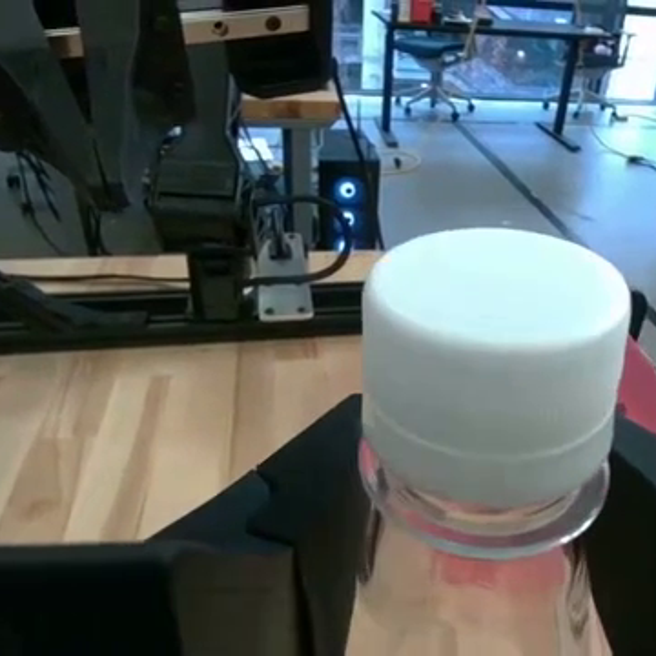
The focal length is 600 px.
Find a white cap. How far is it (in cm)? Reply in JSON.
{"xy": [496, 303], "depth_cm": 5.9}
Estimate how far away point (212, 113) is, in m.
0.478
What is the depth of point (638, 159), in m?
4.188
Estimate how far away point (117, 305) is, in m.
0.555
